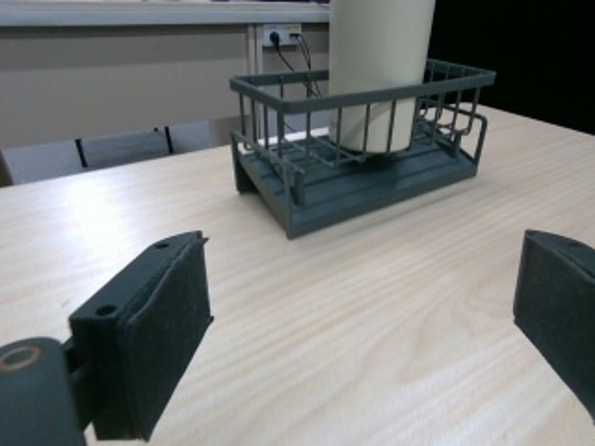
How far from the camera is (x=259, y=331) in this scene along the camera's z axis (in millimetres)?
232

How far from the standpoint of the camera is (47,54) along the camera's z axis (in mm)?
1334

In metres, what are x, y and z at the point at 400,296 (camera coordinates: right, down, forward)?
(0.067, 0.048, 0.257)

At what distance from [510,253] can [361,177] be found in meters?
0.141

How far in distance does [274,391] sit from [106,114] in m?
1.532

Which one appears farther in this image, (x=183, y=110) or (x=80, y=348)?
(x=183, y=110)

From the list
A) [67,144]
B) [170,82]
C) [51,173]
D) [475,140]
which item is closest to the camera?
[475,140]

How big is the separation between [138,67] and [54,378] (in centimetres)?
161.3

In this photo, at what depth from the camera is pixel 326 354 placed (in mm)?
217

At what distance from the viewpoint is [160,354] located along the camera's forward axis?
0.259 feet

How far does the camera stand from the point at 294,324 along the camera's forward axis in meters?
0.237

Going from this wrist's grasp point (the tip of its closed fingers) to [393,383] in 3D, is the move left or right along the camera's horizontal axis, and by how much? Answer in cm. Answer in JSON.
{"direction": "right", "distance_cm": 2.9}

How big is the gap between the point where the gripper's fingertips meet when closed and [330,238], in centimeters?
20.5

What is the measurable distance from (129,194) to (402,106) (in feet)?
0.835

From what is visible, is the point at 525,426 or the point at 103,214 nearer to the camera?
the point at 525,426

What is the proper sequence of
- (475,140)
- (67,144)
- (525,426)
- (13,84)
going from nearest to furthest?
(525,426) < (475,140) < (13,84) < (67,144)

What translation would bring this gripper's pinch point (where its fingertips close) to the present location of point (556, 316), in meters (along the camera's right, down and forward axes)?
(0.036, 0.012, -0.032)

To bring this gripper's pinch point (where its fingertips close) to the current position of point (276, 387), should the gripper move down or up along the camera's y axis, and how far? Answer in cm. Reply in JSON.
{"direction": "down", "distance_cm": 7.3}

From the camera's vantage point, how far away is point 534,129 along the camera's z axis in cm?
58.7

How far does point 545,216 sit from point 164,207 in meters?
0.340

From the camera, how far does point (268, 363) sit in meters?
0.212

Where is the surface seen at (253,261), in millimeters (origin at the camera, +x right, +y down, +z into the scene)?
(-30, 27, 292)

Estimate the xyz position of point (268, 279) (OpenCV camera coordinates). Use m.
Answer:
(-0.019, 0.038, 0.273)

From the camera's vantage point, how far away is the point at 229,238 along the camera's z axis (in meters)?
0.317

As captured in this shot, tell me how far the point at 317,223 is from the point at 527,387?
180 millimetres

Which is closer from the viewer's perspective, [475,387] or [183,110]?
[475,387]

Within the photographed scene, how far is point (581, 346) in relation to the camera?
0.074 m
